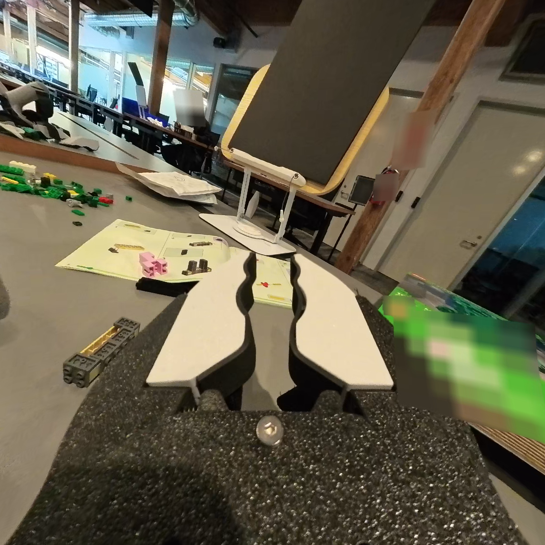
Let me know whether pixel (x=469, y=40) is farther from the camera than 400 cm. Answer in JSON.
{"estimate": false}
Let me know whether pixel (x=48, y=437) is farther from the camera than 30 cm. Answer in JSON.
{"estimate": false}
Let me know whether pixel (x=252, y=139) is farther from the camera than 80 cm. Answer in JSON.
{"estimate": false}
